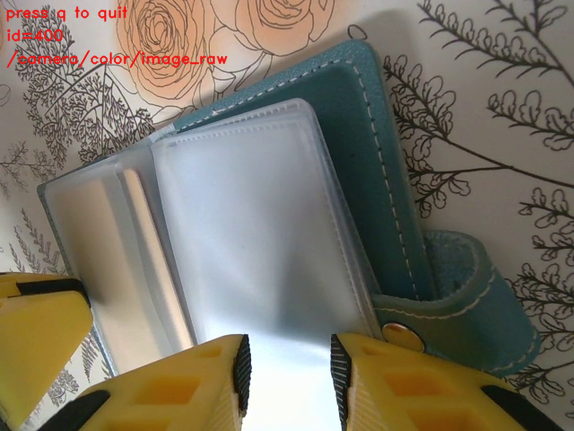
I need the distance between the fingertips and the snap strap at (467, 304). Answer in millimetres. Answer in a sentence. The distance from the fingertips to the snap strap at (467, 304) is 46 millimeters.
